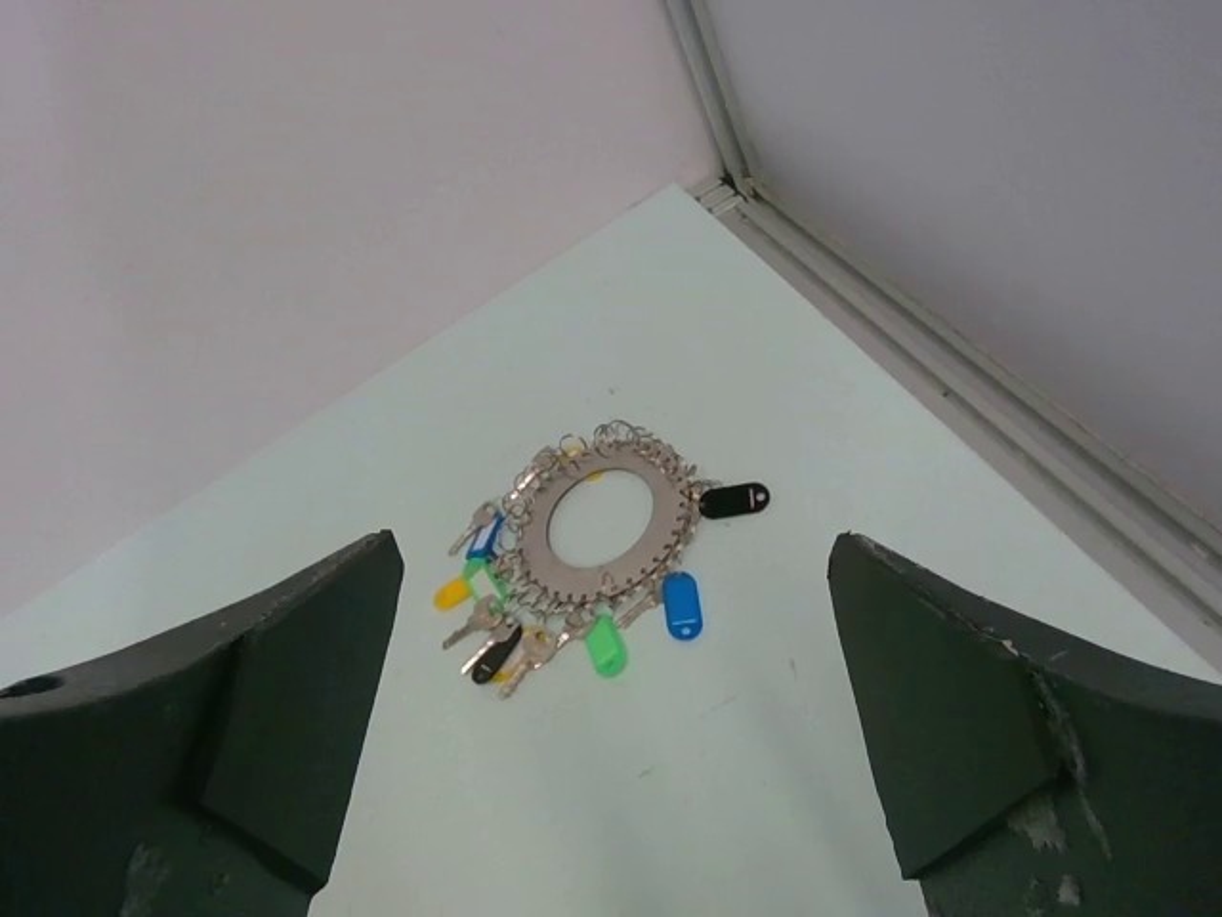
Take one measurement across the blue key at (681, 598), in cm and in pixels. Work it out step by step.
Real size ≈ 4.5 cm
Edge pixels: (678, 573), (686, 639)
Size in the image = sqrt((686 - 678)^2 + (639 - 573)^2) = 66 px
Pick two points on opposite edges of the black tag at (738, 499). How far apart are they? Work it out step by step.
Real size ≈ 4.9 cm
Edge pixels: (699, 505), (769, 496)
Size in the image = sqrt((769 - 699)^2 + (505 - 496)^2) = 71 px
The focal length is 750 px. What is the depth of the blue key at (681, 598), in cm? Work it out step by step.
Distance = focal length * real size / size in the image = 750 * 4.5 / 66 = 51.1 cm
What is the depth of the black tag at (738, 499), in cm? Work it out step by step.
Distance = focal length * real size / size in the image = 750 * 4.9 / 71 = 51.8 cm
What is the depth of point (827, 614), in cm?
44.8
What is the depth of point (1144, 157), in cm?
32.4
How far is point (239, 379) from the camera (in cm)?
76.0
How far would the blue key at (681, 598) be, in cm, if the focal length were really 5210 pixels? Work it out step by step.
Distance = focal length * real size / size in the image = 5210 * 4.5 / 66 = 355.2 cm
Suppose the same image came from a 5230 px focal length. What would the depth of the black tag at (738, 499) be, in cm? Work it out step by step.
Distance = focal length * real size / size in the image = 5230 * 4.9 / 71 = 360.9 cm
